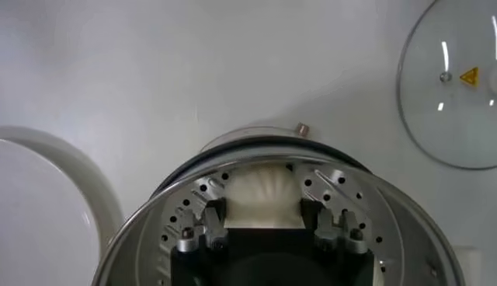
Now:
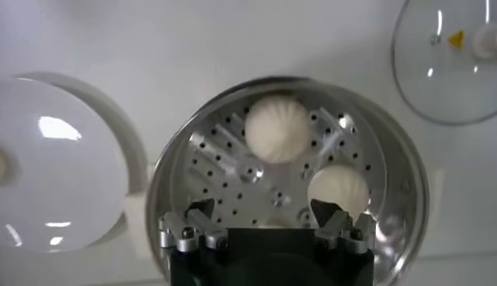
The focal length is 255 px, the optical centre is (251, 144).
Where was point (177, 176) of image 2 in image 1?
[143, 257]
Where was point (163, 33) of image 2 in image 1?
[138, 80]
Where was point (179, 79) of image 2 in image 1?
[157, 129]
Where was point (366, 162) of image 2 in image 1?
[377, 234]
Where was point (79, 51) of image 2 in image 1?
[45, 102]
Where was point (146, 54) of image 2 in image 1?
[120, 103]
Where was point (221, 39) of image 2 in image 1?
[203, 83]
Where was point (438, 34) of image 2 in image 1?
[447, 72]
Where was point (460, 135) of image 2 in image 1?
[483, 181]
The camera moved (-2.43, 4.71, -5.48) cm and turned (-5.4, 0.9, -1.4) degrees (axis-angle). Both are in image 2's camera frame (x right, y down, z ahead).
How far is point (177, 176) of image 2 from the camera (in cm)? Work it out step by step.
Same point in image 1: (143, 257)
Lens distortion: small
Without the rotation = (143, 257) rotated by (5.4, -0.9, 1.4) degrees = (140, 227)
Disparity in y = 227 − 176 = 51 px
Pixels from centre = 227 − 144 = 83 px
Depth = (focal length × move down − pixels from centre × move ahead) / disparity = (255 × 4.71 − 83 × (-5.48)) / 51 = (1201.05 − (-454.84)) / 51 = 1655.89 / 51 = 32.5 cm
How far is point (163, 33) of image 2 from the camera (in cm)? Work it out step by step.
Same point in image 1: (138, 80)
Lens distortion: small
Without the rotation = (138, 80) rotated by (5.4, -0.9, 1.4) degrees = (132, 50)
Disparity in x = 132 − 163 = -31 px
Pixels from centre = 132 − 251 = -119 px
Depth = (focal length × move right − pixels from centre × move ahead) / disparity = (255 × (-2.43) − (-119) × (-5.48)) / (-31) = (-619.65 − 652.12) / (-31) = -1271.77 / (-31) = 41.0 cm
